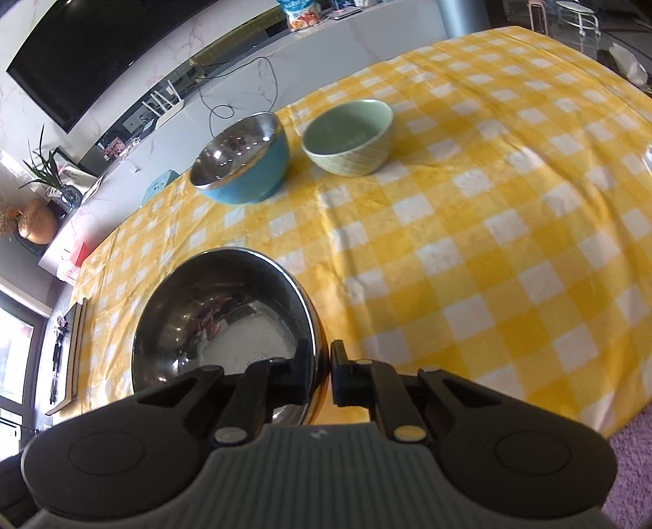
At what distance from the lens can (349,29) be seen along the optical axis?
111.9 cm

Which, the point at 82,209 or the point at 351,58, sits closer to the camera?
the point at 351,58

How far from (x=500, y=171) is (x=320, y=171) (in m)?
0.201

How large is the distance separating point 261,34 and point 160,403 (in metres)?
1.808

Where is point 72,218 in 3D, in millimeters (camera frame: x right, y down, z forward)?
(-1650, -369, 1504)

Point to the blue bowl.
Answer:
[244,162]

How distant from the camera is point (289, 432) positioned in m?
0.056

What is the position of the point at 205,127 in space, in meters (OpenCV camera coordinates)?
(-0.595, -0.758, 1.363)

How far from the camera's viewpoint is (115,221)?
162.2 cm

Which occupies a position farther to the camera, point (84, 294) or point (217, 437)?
point (84, 294)

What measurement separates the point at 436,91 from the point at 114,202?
1868mm

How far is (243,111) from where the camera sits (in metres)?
1.357

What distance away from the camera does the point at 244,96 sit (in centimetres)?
129.7

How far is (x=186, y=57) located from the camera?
4.048 ft

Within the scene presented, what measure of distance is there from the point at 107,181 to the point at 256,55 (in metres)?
1.104

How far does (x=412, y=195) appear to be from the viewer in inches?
10.69

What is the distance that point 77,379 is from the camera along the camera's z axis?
1.260 ft

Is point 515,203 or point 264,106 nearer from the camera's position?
point 515,203
